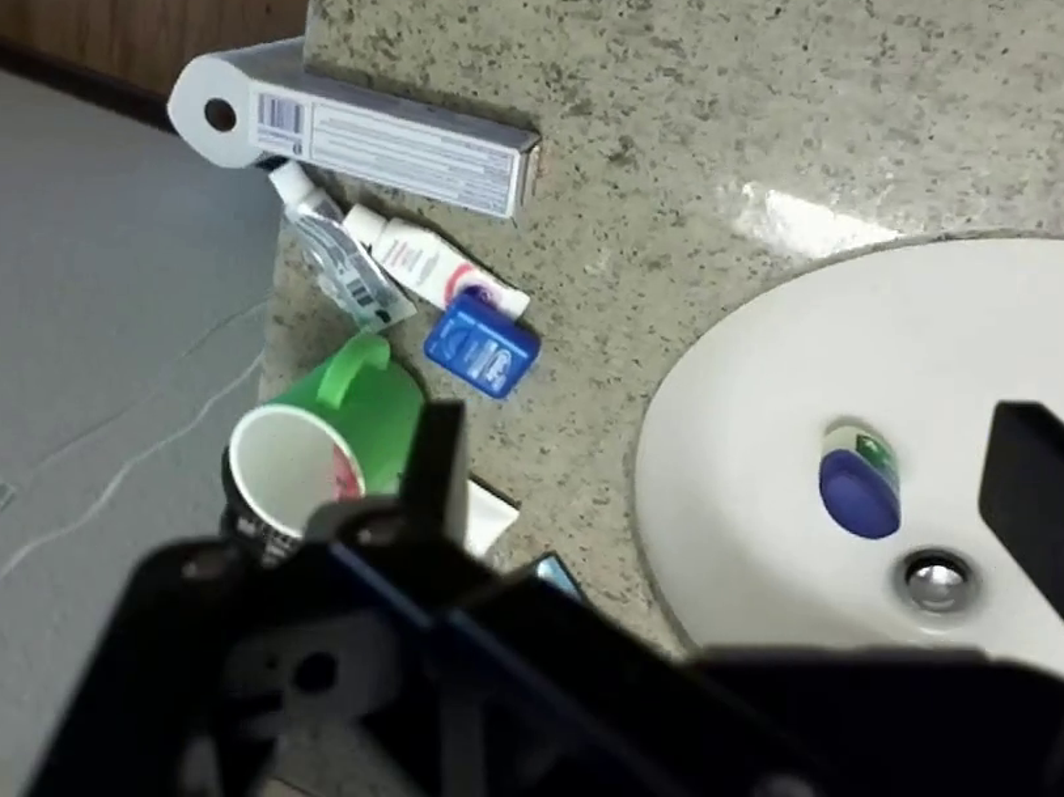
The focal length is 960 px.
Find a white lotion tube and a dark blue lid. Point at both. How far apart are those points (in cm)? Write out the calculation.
White lotion tube: at (427, 265), depth ≈ 48.9 cm
Dark blue lid: at (864, 507), depth ≈ 45.2 cm
Difference across the image ≈ 24.0 cm
Depth difference = 48.9 - 45.2 = 3.7 cm
Total distance = √(difference across the image² + depth difference²) = √(24.0² + 3.7²) = 24.3 cm
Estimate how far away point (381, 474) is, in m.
0.49
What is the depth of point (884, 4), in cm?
38.7
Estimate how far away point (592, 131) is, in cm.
44.9
